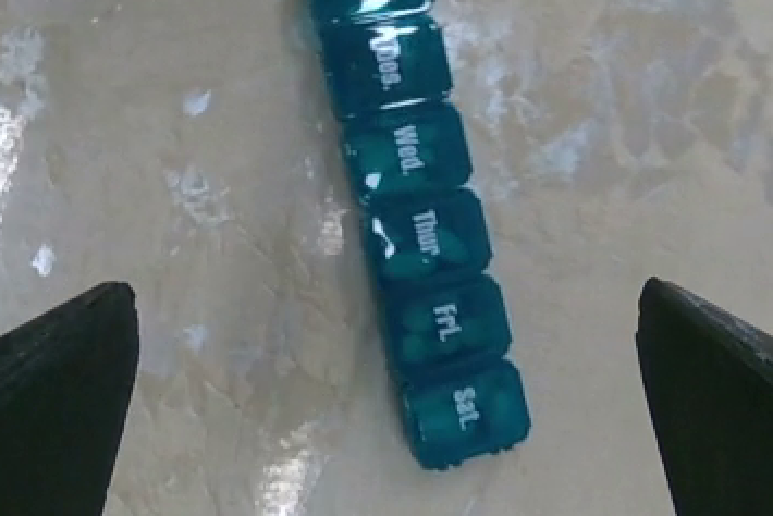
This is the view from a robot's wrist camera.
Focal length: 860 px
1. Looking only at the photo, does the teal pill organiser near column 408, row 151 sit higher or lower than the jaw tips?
higher
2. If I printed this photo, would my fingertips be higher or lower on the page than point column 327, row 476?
higher
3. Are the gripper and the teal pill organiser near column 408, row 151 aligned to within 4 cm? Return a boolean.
false
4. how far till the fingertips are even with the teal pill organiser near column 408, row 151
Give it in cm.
10.6 cm
